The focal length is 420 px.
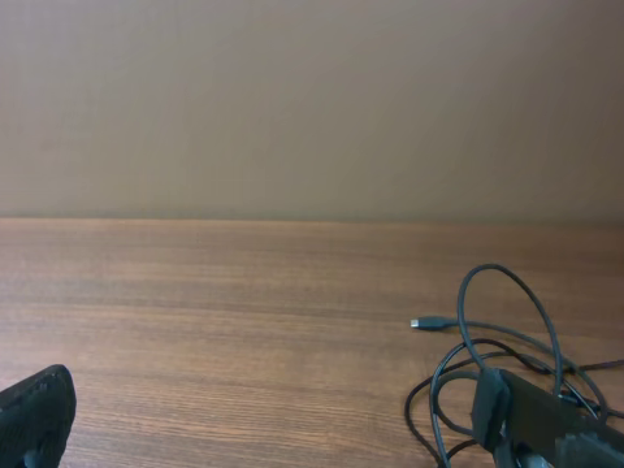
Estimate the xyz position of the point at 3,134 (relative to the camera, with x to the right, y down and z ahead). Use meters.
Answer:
(-0.477, -0.154, 0.613)

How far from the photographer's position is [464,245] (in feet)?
1.869

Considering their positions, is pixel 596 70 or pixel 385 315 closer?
pixel 385 315

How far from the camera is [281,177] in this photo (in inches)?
24.74

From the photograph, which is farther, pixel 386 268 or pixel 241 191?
pixel 241 191

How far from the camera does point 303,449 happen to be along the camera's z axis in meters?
0.289

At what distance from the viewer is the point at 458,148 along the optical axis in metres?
0.600

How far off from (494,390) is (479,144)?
560mm

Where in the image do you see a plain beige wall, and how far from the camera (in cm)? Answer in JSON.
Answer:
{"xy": [285, 104], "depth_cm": 58.1}

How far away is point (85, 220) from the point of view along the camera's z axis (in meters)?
0.652

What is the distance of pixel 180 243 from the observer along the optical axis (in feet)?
1.884

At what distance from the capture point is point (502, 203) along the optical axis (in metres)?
0.633

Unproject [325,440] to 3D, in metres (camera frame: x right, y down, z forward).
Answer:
(0.009, 0.145, 0.297)

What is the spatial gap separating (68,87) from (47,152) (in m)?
0.113

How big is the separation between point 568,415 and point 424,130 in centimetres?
55.7

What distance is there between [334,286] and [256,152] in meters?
0.246

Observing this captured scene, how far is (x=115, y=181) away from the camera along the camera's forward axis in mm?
640

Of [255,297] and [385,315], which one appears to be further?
[255,297]
